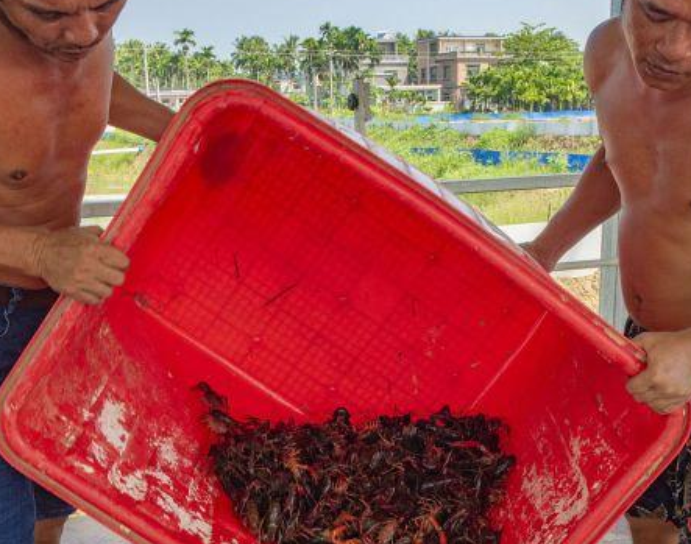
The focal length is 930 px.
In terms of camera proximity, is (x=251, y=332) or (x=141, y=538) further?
(x=251, y=332)

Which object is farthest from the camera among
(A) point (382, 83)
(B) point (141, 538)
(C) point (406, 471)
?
(A) point (382, 83)

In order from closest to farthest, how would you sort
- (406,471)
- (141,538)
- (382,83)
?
1. (141,538)
2. (406,471)
3. (382,83)

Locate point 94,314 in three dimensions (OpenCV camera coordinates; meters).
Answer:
(-0.52, 0.09, 1.94)

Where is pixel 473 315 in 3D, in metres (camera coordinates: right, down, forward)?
(0.32, 0.11, 2.31)

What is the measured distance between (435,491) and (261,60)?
322 inches

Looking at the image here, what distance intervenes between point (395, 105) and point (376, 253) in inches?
499

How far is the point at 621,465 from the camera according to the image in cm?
179

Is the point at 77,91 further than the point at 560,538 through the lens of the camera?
Yes

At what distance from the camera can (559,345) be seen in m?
2.16

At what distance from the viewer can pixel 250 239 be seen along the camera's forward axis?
7.54 ft

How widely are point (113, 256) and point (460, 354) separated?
1.00 meters

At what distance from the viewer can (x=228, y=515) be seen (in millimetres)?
2021

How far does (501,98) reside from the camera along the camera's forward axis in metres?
11.8

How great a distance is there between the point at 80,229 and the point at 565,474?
1111mm

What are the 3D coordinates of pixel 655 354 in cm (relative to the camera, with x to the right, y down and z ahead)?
(58, 15, 170)

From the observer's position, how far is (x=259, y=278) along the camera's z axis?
7.69 ft

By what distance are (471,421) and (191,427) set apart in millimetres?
677

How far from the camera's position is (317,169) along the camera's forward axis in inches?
88.0

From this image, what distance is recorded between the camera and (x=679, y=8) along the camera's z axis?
1.79 meters

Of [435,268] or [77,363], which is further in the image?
[435,268]

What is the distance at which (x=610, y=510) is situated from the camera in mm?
1643

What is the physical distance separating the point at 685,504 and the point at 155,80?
9.19 metres
